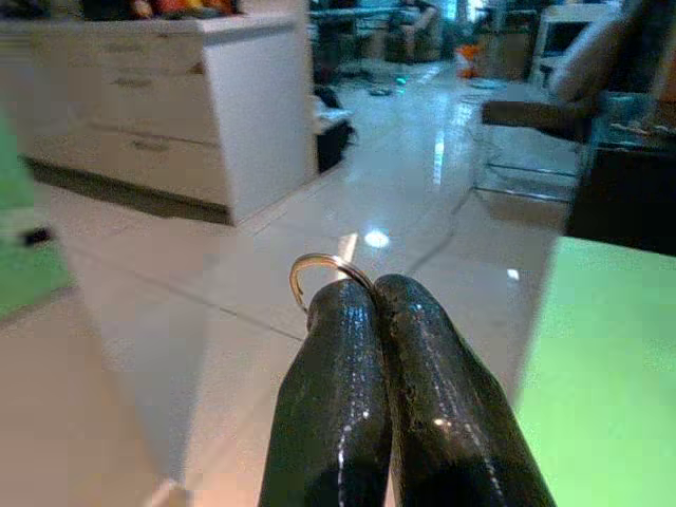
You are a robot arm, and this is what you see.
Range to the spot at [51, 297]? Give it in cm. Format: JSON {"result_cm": 49.0}
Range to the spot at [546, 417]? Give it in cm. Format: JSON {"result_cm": 30.7}
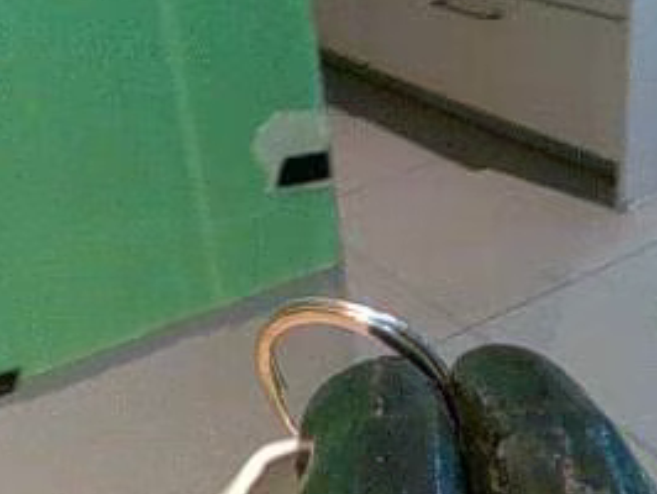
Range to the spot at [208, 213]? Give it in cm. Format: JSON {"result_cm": 52.2}
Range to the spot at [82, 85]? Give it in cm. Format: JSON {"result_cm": 46.4}
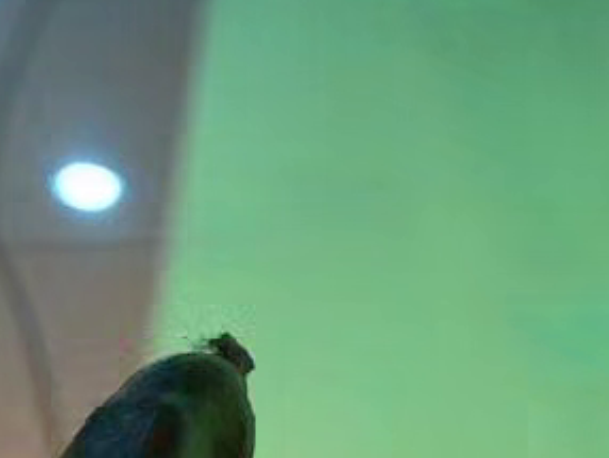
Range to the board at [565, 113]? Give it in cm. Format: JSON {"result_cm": 33.9}
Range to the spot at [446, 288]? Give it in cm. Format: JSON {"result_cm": 27.4}
